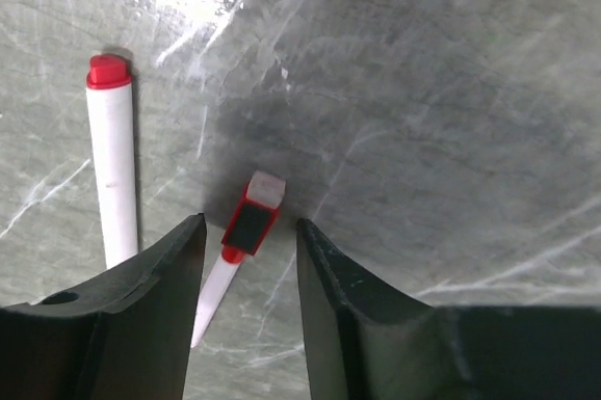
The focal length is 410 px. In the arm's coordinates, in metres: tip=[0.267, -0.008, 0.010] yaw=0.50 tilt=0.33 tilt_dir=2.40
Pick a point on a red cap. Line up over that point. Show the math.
Red cap: pixel (107, 74)
Going straight down, the gripper lands at: (250, 226)
Gap right in the image: about -0.041 m
Gap up in the image: about 0.057 m
Image right, in the arm's axes = (cos(yaw), sin(yaw)) = (cos(0.50), sin(0.50)) = (0.878, 0.479)
Image up, in the arm's axes = (-sin(yaw), cos(yaw)) = (-0.479, 0.878)
Move = gap right * image right + gap up * image up = -0.041 * (0.878, 0.479) + 0.057 * (-0.479, 0.878) = (-0.063, 0.030) m
New position = tip + move = (0.267, -0.008) + (-0.063, 0.030) = (0.204, 0.022) m
Length of the move = sqrt((-0.063)^2 + 0.030^2) = 0.070 m
Lined up before the move (within 0.02 m)? 0.070 >= 0.02, so no
